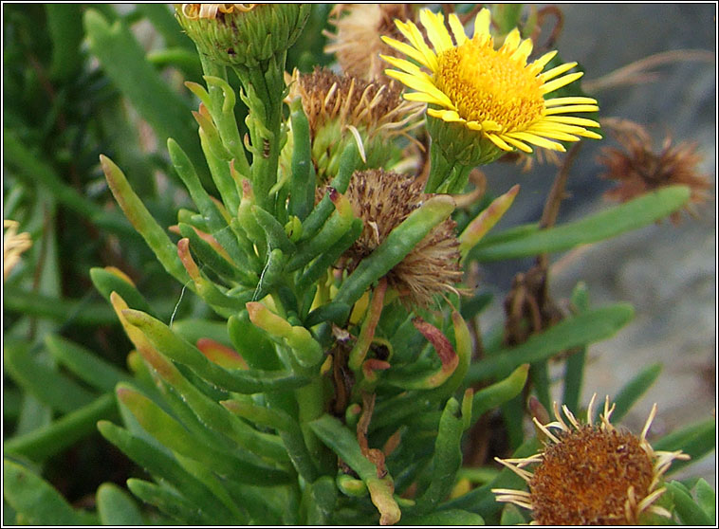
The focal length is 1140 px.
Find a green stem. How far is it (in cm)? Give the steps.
Position in the image: (266, 122)
Edge pixels: (264, 208), (271, 58)
Apparent size = sqrt((271 - 264)^2 + (208 - 58)^2) = 150 px
Physical size ≈ 1.6 cm
Depth = focal length * physical size / apparent size = 1140 * 1.6 / 150 = 12.2 cm
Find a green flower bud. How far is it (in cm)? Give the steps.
Position in the image: (243, 29)
Edge pixels: (185, 30), (304, 27)
Apparent size = sqrt((304 - 185)^2 + (30 - 27)^2) = 119 px
Physical size ≈ 1.2 cm
Depth = focal length * physical size / apparent size = 1140 * 1.2 / 119 = 11.5 cm
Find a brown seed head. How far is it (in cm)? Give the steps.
Position in the image: (389, 214)
Edge pixels: (358, 172), (442, 291)
Apparent size = sqrt((442 - 358)^2 + (291 - 172)^2) = 146 px
Physical size ≈ 1.7 cm
Depth = focal length * physical size / apparent size = 1140 * 1.7 / 146 = 13.3 cm
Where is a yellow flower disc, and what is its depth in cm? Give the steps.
Position in the image: (489, 84)
Edge pixels: (383, 37), (599, 136)
Apparent size = sqrt((599 - 383)^2 + (136 - 37)^2) = 238 px
Physical size ≈ 2.7 cm
Depth = focal length * physical size / apparent size = 1140 * 2.7 / 238 = 12.9 cm
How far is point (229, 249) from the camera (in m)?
0.131
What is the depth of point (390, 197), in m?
0.130
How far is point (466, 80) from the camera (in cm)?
12.8
